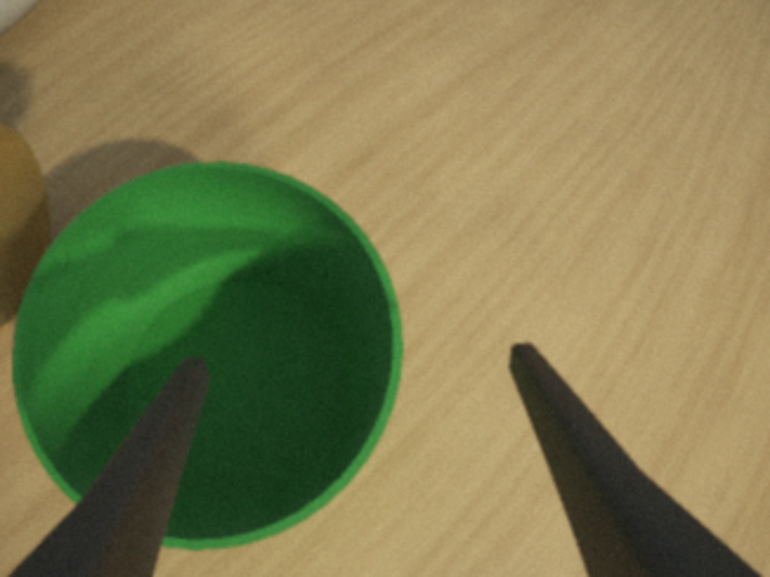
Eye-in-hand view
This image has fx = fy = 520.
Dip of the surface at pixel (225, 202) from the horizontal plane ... 87°
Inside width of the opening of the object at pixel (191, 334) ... 4 in
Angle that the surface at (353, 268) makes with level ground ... 87°
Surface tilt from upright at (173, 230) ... 6°
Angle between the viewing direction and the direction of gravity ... 24°
